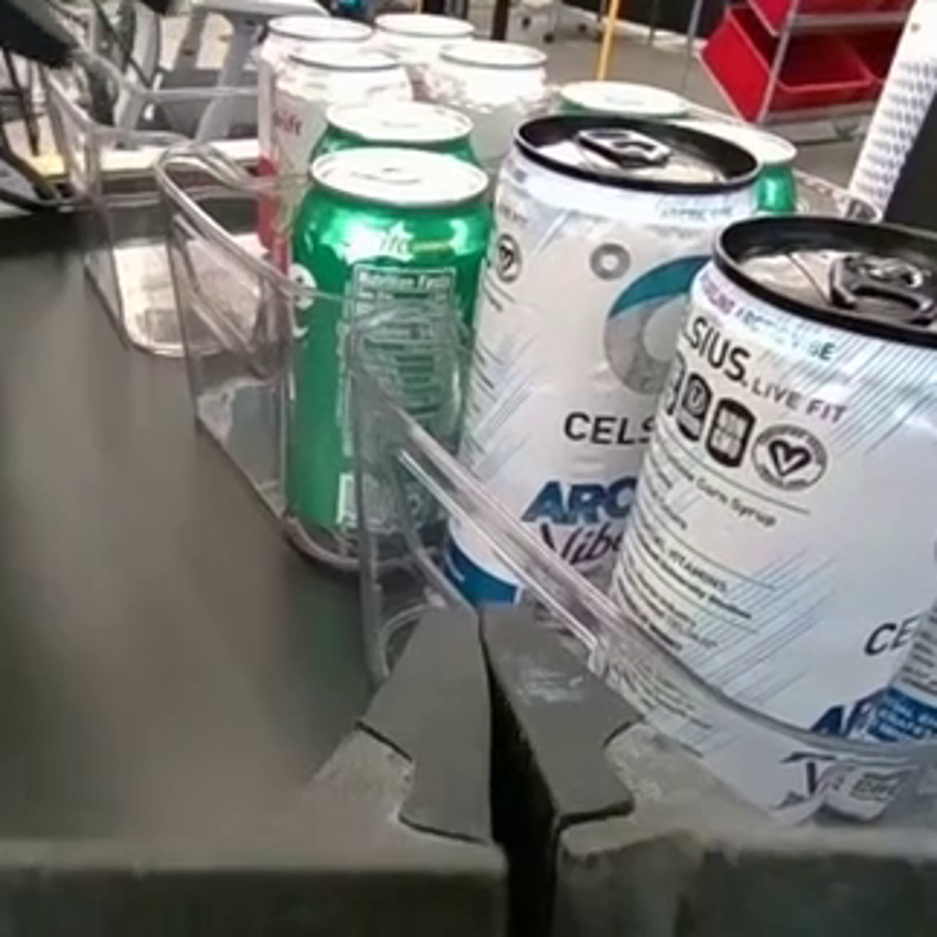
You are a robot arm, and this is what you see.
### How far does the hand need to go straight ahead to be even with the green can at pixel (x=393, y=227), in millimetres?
180 millimetres

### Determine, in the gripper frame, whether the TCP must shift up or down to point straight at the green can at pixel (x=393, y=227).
up

